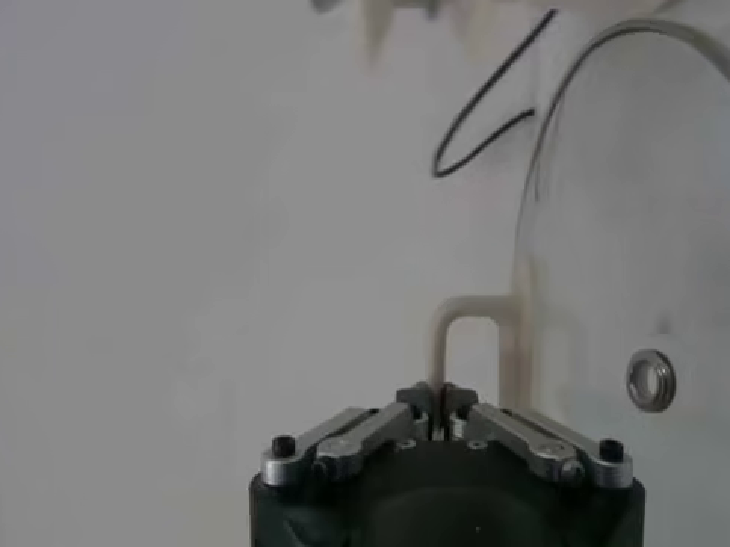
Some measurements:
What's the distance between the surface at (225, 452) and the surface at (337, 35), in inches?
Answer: The straight-line distance between the surface at (225, 452) and the surface at (337, 35) is 19.8 inches.
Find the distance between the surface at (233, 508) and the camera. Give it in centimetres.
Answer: The camera sees the surface at (233, 508) at a depth of 58.3 centimetres.
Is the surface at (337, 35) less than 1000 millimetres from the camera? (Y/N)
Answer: Y
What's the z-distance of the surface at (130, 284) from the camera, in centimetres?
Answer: In this image, the depth of the surface at (130, 284) is roughly 59.4 centimetres.
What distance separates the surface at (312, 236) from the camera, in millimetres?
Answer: Relative to the camera, the surface at (312, 236) sits at a depth of 583 millimetres.
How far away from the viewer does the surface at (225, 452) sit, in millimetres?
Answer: The z-distance from the camera to the surface at (225, 452) is 583 millimetres.
